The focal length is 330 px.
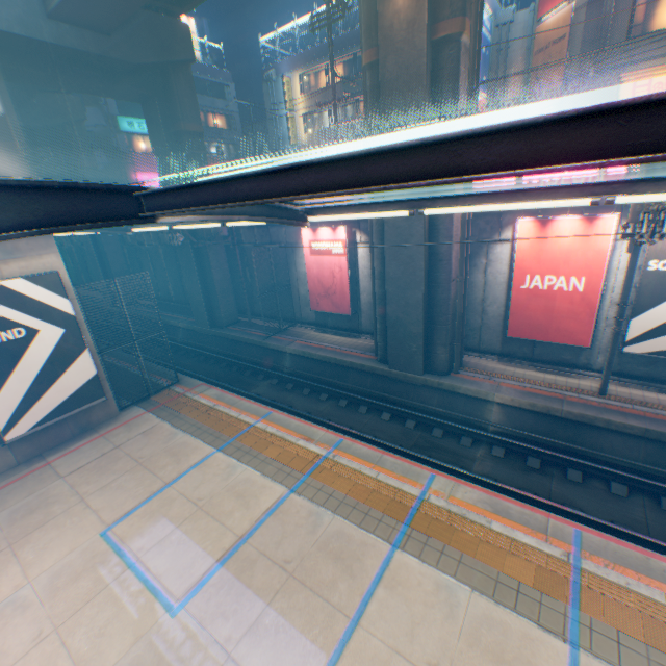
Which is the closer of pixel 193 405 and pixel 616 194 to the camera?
pixel 616 194

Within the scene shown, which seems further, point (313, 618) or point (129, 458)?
point (129, 458)

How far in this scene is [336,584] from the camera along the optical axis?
6289mm

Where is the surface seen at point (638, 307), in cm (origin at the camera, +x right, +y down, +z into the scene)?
(950, -79, 1036)

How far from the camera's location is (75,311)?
10953 millimetres

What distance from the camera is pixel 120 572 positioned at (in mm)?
6855

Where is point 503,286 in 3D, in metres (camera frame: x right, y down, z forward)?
(6.64, -1.81, 13.00)

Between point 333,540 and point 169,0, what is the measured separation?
21.8m

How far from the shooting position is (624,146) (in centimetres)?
155

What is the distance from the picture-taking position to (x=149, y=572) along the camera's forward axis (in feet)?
22.3

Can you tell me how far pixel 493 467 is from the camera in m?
10.2

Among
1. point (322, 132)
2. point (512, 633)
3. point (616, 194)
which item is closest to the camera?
point (616, 194)

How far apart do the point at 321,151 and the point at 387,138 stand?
2239cm

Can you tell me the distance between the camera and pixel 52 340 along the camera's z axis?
32.4ft

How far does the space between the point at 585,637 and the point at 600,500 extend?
4805 mm

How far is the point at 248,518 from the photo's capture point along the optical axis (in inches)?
307

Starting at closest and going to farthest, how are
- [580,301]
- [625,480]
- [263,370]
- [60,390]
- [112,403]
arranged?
1. [625,480]
2. [60,390]
3. [580,301]
4. [112,403]
5. [263,370]

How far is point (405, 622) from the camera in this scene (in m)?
5.62

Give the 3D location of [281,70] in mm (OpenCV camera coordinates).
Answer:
(-4626, -23598, 29906)

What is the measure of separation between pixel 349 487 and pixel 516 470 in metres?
5.37

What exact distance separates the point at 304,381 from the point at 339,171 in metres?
13.7

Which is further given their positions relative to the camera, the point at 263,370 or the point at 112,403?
the point at 263,370

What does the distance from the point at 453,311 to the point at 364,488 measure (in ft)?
24.8
